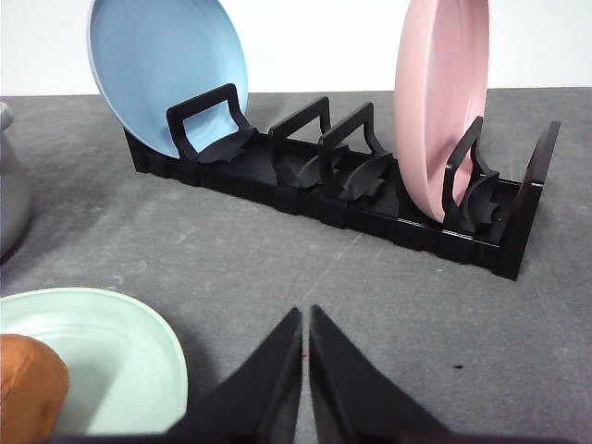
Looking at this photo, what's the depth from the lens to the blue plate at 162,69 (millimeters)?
It's 455 millimeters away.
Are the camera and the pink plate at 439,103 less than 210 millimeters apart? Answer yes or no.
no
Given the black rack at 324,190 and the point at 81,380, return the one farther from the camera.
The black rack at 324,190 is the more distant one.
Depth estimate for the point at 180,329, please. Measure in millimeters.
279 millimeters.
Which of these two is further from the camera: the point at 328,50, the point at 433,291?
I'd go with the point at 328,50.
